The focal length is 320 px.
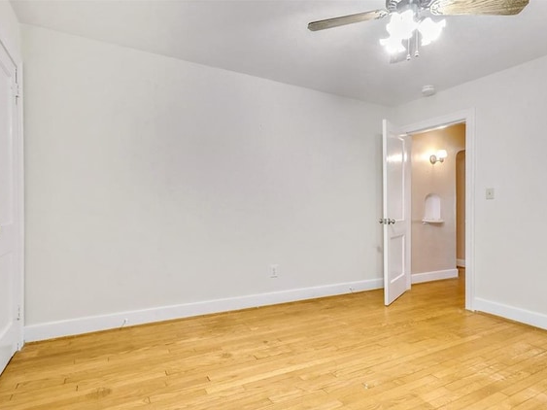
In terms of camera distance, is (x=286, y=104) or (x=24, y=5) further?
(x=286, y=104)

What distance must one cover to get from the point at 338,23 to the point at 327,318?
2445mm

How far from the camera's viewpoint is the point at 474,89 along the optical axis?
3.37 metres

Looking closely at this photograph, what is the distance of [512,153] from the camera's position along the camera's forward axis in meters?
3.06

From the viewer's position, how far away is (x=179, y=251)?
302 cm

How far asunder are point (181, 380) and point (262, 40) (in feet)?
8.29

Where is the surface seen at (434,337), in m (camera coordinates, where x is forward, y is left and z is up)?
(2.60, -1.30, -1.07)

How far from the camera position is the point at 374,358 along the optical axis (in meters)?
2.23

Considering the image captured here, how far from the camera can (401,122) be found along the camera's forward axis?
4.27m

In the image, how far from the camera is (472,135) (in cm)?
337

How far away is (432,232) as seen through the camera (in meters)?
4.67

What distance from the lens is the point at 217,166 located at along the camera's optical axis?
10.5ft

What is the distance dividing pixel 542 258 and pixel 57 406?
12.2 feet

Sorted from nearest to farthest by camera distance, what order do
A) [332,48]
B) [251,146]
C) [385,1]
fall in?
[385,1]
[332,48]
[251,146]

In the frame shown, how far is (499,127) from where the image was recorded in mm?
3164

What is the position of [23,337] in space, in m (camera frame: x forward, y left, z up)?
(2.41, 1.85, -0.99)

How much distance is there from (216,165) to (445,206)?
3.56 meters

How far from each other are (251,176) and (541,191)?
265 centimetres

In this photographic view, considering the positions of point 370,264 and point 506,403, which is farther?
point 370,264

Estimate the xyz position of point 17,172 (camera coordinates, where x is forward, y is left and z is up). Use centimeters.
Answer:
(229, 180, 23)

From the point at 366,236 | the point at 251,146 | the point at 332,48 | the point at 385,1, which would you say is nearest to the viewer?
the point at 385,1

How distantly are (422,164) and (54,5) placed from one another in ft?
14.4
